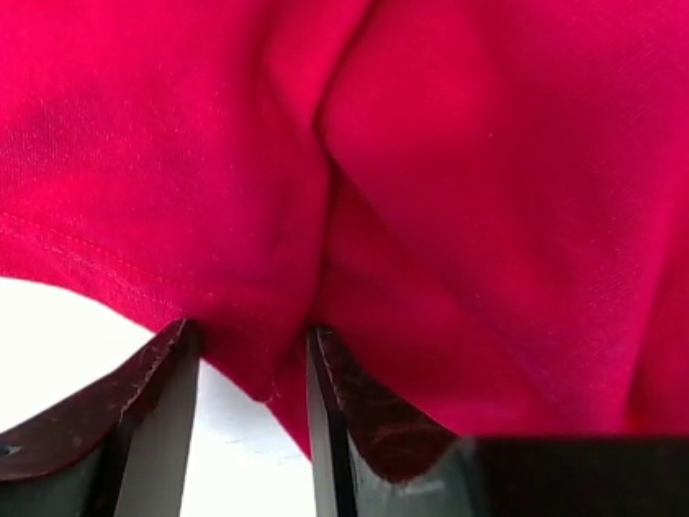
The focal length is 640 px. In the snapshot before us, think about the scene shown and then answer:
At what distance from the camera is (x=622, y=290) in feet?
0.352

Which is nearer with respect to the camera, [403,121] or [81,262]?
[403,121]

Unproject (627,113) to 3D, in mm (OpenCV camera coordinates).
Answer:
(39, -20, 94)

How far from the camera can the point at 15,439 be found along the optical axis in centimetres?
7.8

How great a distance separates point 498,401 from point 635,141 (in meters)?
0.066

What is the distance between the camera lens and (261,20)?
0.335 ft

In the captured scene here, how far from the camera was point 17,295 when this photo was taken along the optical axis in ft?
0.548

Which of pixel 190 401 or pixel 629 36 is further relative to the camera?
pixel 190 401

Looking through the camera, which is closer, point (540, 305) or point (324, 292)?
point (540, 305)

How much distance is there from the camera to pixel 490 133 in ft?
0.345

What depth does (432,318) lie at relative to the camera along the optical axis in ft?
0.440

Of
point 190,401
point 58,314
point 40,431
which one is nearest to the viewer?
point 40,431

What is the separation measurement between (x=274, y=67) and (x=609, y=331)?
7.1 cm

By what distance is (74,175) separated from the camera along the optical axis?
0.402ft

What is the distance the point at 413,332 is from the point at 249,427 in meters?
0.062

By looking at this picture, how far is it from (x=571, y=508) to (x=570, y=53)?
75 millimetres

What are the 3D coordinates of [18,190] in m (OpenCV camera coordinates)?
(-0.067, -0.014, 0.125)

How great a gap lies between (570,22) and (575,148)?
19 millimetres

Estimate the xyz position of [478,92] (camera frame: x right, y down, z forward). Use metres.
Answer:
(0.021, -0.026, 0.103)

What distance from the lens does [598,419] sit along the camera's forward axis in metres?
0.123

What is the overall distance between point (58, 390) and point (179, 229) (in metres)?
0.090

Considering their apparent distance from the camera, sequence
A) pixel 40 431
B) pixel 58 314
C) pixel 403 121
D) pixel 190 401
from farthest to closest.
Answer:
pixel 58 314
pixel 190 401
pixel 403 121
pixel 40 431

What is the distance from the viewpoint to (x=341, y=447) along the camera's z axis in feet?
0.270
